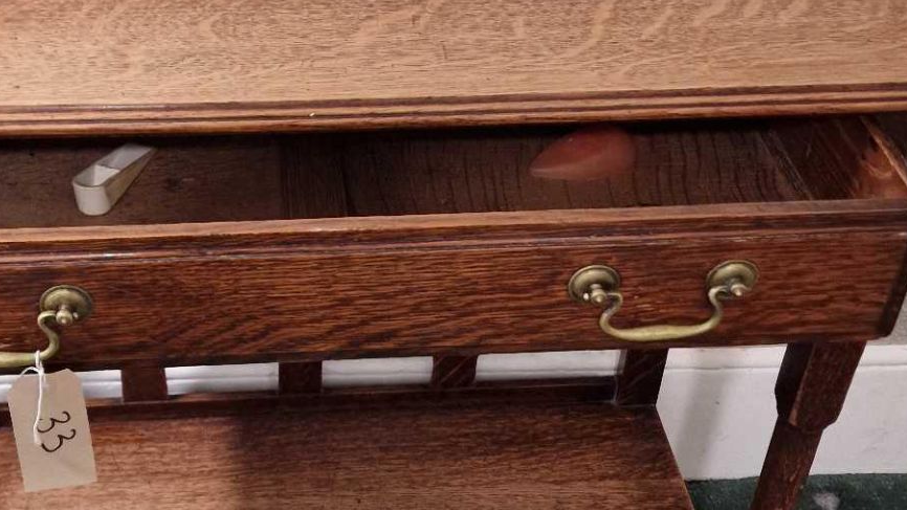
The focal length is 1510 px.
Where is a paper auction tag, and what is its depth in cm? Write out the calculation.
Pixel: (52, 431)
Edges: (40, 369), (62, 486)
Size in the image = sqrt((62 - 40)^2 + (486 - 369)^2) = 119 px
True size ≈ 8.3 cm
Depth = focal length * true size / size in the image = 1510 * 8.3 / 119 = 105.3 cm
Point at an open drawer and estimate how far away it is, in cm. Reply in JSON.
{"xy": [315, 248], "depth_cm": 98.9}
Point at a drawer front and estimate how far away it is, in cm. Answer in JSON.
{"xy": [324, 291], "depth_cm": 101.0}
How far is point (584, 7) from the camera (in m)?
1.035
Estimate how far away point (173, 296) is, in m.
1.004
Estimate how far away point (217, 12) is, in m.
1.029
